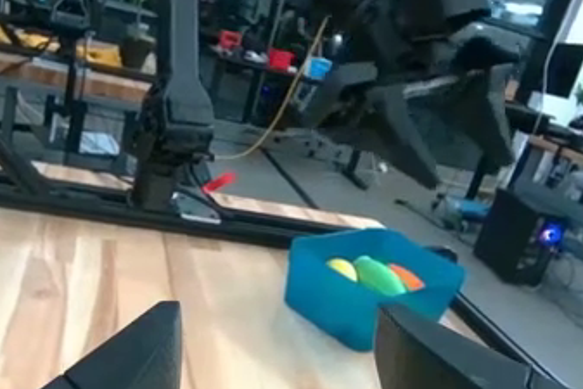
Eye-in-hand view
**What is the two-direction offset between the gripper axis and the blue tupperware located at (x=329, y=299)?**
right by 75 mm, then down by 197 mm

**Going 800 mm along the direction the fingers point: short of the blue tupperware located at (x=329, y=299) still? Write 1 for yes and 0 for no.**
0

